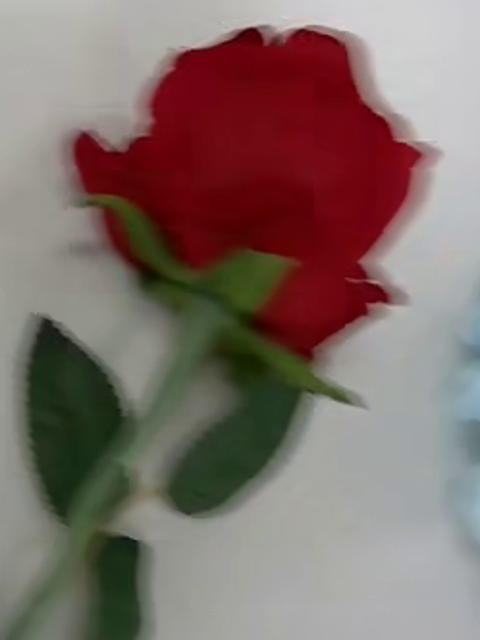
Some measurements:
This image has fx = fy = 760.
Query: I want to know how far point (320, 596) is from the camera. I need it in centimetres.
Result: Roughly 26.9 centimetres from the viewpoint.
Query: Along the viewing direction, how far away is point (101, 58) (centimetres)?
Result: I'd estimate 22.5 centimetres.
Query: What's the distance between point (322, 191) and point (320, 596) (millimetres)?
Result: Roughly 152 millimetres.
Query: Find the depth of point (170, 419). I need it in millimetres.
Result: It's roughly 232 millimetres from the lens.
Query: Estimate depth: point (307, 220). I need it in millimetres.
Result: The depth is 196 millimetres.
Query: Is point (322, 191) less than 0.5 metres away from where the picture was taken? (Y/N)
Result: Y
